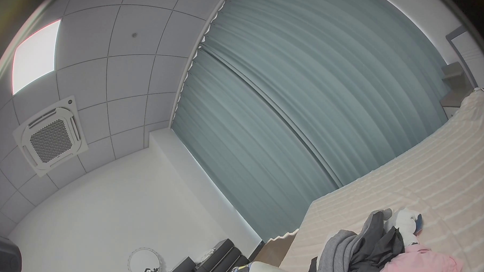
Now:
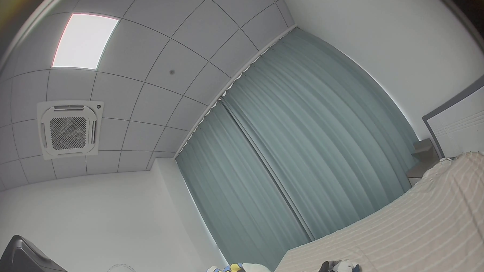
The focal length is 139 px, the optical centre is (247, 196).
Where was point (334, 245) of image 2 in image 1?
[373, 190]
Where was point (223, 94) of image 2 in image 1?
[202, 40]
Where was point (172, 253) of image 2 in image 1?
[189, 225]
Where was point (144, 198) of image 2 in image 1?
[148, 176]
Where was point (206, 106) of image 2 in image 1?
[187, 58]
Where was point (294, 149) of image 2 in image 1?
[302, 77]
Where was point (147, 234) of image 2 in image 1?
[160, 211]
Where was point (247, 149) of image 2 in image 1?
[244, 91]
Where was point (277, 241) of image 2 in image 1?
[298, 192]
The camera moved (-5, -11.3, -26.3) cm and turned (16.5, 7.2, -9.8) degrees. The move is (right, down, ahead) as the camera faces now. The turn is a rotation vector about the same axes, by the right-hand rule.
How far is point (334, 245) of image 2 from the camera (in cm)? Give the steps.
In image 1: (373, 190)
Lens distortion: too large to triangulate
Depth: about 99.8 cm
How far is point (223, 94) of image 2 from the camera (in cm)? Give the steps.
In image 1: (202, 40)
Lens distortion: too large to triangulate
Depth: about 194.1 cm
